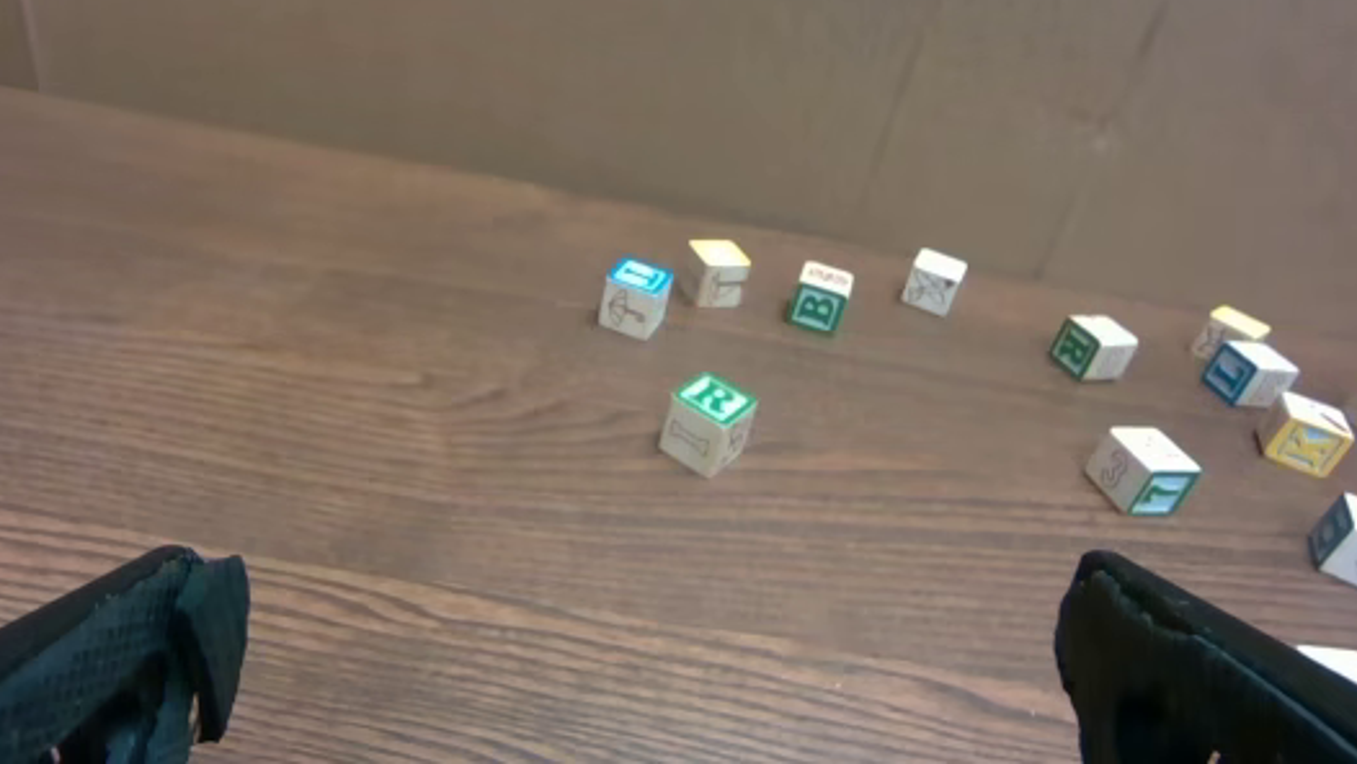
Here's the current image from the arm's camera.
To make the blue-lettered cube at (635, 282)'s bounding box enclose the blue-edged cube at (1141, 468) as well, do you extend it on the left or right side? right
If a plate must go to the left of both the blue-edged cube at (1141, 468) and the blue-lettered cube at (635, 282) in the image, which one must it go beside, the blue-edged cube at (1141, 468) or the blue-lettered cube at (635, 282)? the blue-lettered cube
